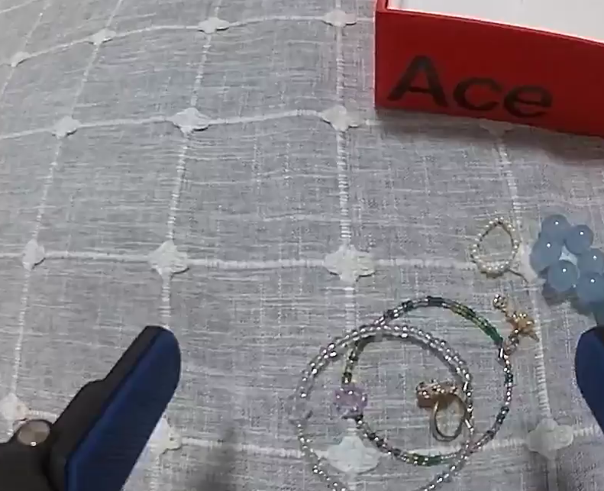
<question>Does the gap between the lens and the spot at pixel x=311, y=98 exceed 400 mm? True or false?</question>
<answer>False</answer>
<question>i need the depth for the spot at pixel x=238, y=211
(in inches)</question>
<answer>~7.5 in</answer>
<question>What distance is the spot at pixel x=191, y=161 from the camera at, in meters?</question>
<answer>~0.204 m</answer>
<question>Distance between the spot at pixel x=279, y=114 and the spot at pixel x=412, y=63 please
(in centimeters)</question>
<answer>~6.5 cm</answer>
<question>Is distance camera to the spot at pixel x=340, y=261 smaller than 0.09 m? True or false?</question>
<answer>False</answer>
